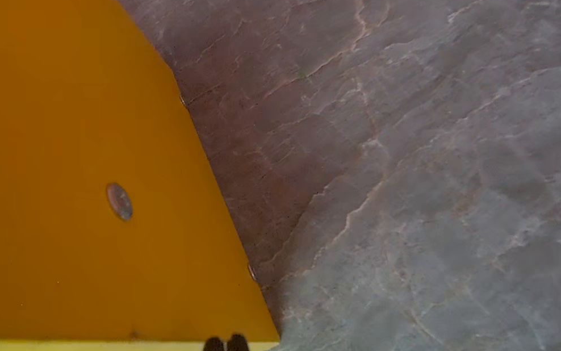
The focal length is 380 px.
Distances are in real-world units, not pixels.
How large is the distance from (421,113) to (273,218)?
0.342 feet

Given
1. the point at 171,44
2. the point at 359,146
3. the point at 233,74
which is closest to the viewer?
the point at 359,146

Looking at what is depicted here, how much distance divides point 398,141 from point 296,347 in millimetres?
122

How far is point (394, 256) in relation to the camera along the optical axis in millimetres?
219

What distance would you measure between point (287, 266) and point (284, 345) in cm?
3.8

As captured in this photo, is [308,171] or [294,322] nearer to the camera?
[294,322]

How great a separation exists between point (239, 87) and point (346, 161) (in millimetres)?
92

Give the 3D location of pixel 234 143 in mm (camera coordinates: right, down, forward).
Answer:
(-33, -21, 260)

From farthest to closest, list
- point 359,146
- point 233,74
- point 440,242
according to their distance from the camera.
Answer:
point 233,74 → point 359,146 → point 440,242

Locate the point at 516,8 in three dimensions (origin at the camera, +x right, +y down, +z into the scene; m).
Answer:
(0.139, -0.095, 0.249)

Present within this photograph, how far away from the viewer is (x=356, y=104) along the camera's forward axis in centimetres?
25.0

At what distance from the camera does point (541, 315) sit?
0.199 m

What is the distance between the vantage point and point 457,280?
210 millimetres

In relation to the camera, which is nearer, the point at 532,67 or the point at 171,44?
the point at 532,67

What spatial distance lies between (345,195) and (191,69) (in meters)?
0.149

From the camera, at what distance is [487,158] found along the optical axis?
22.5 centimetres

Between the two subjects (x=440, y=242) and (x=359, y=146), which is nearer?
(x=440, y=242)

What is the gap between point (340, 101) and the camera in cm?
25.4

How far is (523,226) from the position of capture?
0.212m

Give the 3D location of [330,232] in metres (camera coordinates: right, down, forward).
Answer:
(0.026, 0.029, 0.229)

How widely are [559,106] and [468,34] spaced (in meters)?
0.060

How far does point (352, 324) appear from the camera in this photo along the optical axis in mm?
213

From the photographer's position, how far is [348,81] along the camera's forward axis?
0.843 feet
